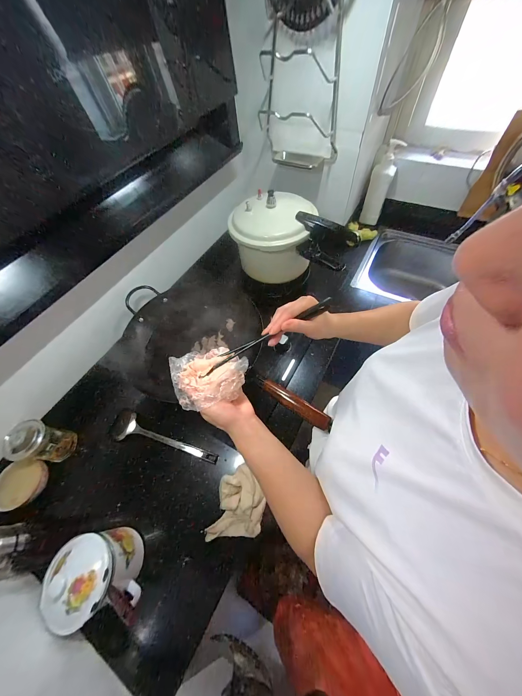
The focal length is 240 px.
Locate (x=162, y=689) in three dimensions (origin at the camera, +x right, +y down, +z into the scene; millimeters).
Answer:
(-162, 560, 388)

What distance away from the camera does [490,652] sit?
11.7 centimetres

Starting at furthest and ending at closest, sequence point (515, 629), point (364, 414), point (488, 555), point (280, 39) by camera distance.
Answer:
1. point (280, 39)
2. point (364, 414)
3. point (488, 555)
4. point (515, 629)

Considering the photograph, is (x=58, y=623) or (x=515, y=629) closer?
(x=515, y=629)

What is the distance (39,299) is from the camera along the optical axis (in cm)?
47.1

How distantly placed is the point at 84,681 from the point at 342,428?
1.793 feet

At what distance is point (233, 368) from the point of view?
35.4 centimetres

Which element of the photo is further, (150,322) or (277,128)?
(277,128)

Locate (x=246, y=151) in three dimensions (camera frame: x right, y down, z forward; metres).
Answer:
(-0.050, -0.686, 0.822)

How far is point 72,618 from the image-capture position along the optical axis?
368 millimetres

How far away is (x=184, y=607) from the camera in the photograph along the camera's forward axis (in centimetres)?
48.7

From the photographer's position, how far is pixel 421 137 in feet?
2.817

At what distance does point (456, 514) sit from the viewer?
0.519 feet

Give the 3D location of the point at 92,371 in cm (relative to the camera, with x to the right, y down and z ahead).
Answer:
(-46.3, 6.4, 65.0)

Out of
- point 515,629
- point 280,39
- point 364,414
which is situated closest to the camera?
point 515,629

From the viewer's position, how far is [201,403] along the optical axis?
34.2 cm

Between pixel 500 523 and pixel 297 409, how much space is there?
0.341m

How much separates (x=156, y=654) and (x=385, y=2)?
1494 millimetres

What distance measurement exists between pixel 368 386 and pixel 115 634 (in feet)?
1.999

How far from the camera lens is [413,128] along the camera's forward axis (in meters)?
0.829

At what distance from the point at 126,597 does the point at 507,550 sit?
0.621 meters

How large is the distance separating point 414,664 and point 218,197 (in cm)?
126.3

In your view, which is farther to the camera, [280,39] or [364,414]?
[280,39]
